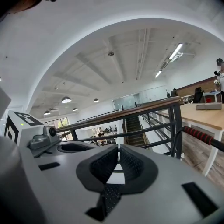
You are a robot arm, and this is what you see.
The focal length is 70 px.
I want to know how far the surface at (151, 62) is from the camera. Tell me briefly. Answer: 10.8 ft or so.
I want to know how far the surface at (157, 65) is from the camera. Tell me briefly. Answer: 12.1 ft or so.
I want to know how far the surface at (86, 73) is from the camera. Tell me briefly. Answer: 12.7 ft or so.
I want to know how far the surface at (118, 76) is from the camera. Tell me briefly. Answer: 17.0 ft or so.
